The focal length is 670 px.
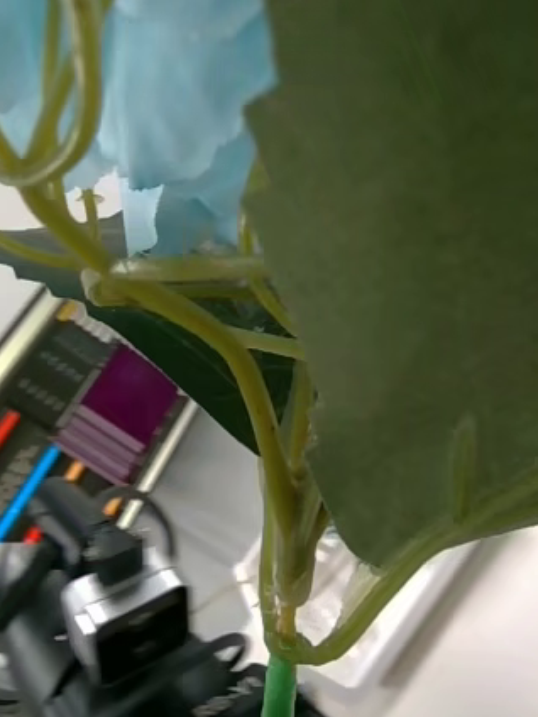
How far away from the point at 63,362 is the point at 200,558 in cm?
83.4

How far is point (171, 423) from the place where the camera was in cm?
219.0

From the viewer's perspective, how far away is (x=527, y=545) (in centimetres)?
63.0

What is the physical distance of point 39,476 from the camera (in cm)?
193.8

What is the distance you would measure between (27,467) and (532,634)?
167.1 centimetres

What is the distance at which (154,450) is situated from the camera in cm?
213.1

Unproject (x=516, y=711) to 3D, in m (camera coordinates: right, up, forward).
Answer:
(0.205, -0.291, 0.521)

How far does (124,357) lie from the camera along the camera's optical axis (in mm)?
2219

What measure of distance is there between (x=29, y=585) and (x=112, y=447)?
5.783 ft

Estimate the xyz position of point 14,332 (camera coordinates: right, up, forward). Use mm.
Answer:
(-805, 81, 2104)

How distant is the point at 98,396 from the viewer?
2.121 metres

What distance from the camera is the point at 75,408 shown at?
2073 millimetres

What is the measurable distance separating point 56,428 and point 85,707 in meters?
1.855

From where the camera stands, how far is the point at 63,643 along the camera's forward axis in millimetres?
303

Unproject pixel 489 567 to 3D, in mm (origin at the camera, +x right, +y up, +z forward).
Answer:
(222, -210, 654)

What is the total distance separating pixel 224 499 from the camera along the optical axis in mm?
2374

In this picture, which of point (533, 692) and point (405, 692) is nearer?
point (533, 692)

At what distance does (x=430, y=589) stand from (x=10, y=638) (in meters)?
0.448

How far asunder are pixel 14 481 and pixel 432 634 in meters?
1.543
